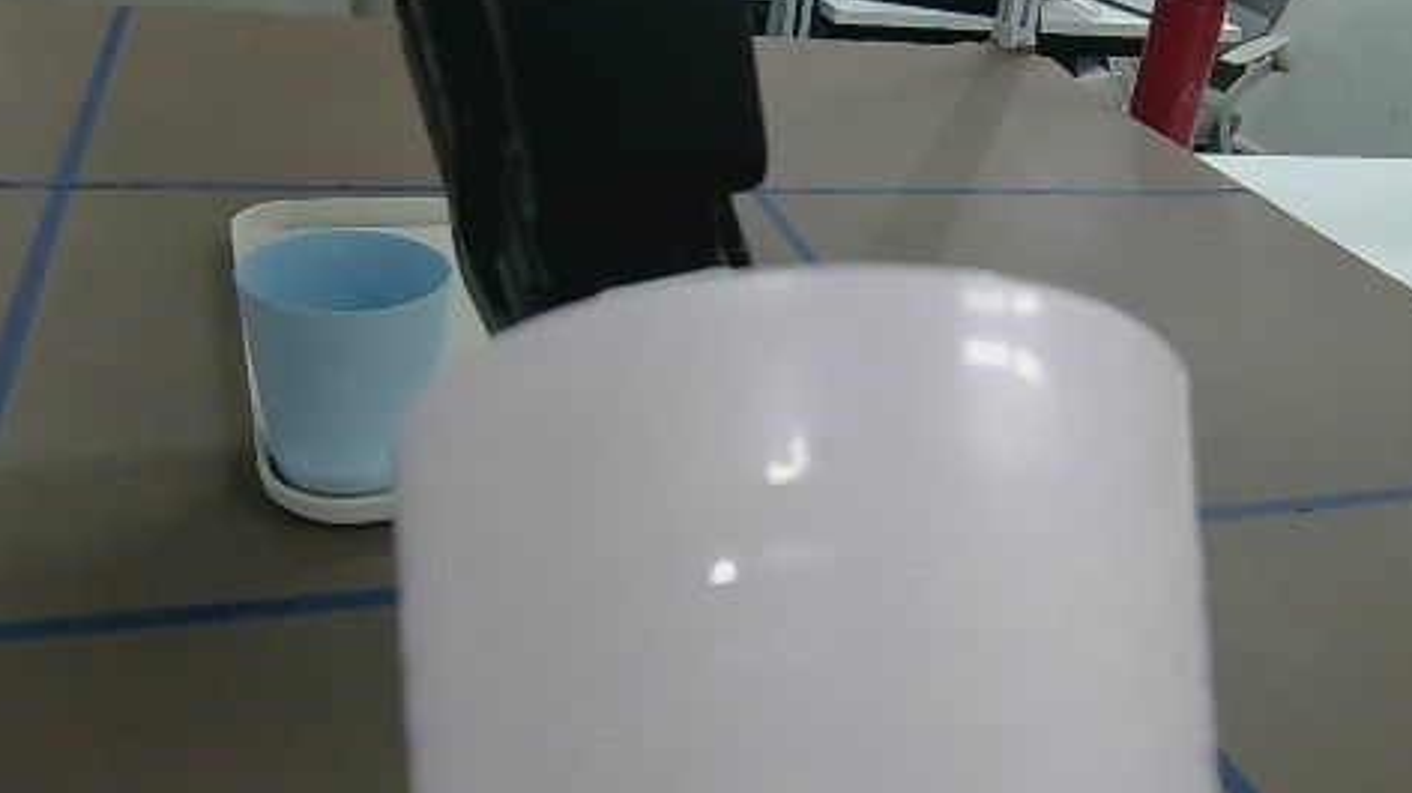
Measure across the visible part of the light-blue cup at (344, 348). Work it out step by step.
True span ≈ 10.2 cm
Opposite edges: (344, 231), (344, 495)
Span in pixels = 495 - 231 = 264 px
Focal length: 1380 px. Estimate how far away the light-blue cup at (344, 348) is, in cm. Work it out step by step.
Depth = focal length × true span / span in pixels = 1380 × 10.2 / 264 = 53.3 cm
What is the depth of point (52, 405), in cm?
56.0
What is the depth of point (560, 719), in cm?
11.4
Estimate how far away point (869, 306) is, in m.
0.12
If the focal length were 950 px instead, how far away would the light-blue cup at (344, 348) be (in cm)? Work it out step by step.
Depth = focal length × true span / span in pixels = 950 × 10.2 / 264 = 36.7 cm
